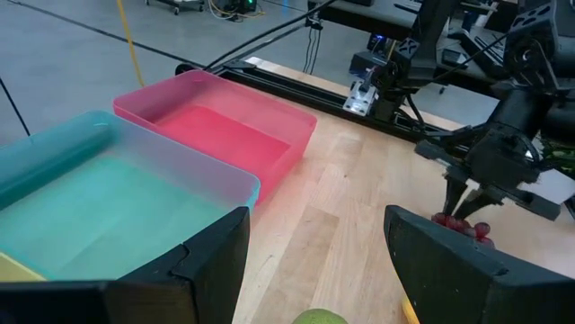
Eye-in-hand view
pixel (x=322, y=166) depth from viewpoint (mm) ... 481
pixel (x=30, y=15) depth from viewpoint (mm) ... 2855
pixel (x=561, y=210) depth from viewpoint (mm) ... 499
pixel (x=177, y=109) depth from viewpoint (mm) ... 517
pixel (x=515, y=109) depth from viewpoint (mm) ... 350
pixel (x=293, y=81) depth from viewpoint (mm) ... 687
